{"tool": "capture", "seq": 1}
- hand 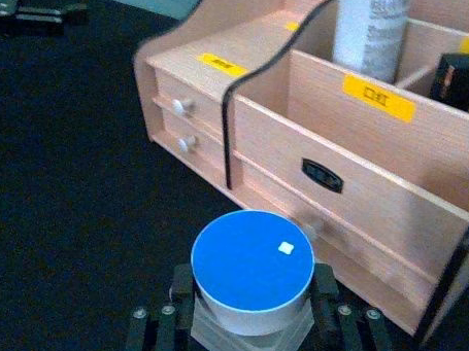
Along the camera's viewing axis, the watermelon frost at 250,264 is fifteen centimetres out.
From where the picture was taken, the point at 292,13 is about forty-one centimetres away.
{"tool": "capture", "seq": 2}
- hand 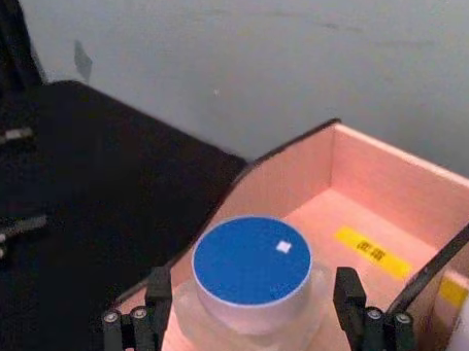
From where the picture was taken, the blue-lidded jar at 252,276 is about fifteen centimetres away.
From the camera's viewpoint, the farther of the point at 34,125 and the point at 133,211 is the point at 34,125.
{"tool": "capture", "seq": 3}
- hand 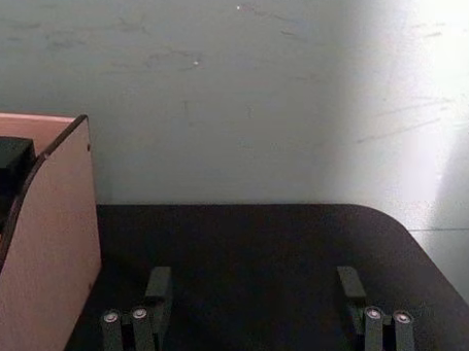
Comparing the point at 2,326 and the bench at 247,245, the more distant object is the bench at 247,245.
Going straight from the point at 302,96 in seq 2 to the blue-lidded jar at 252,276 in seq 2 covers twenty-six centimetres.
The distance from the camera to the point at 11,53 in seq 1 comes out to fifty-six centimetres.
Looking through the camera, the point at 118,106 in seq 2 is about sixty-three centimetres away.
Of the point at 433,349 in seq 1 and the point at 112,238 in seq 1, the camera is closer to the point at 433,349 in seq 1.
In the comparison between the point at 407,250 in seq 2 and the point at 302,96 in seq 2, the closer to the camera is the point at 407,250 in seq 2.
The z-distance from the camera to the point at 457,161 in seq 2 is thirty centimetres.
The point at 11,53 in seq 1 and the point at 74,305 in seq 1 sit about forty-five centimetres from each other.
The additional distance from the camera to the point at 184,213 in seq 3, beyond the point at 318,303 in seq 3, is nine centimetres.
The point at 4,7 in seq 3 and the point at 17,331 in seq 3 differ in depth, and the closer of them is the point at 17,331 in seq 3.
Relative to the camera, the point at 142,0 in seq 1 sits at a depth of sixty-eight centimetres.
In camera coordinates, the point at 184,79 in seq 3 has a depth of thirty-eight centimetres.
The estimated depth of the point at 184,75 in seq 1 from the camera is thirty-one centimetres.
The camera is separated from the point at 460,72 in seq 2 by twenty-seven centimetres.
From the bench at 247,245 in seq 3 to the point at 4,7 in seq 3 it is thirty centimetres.
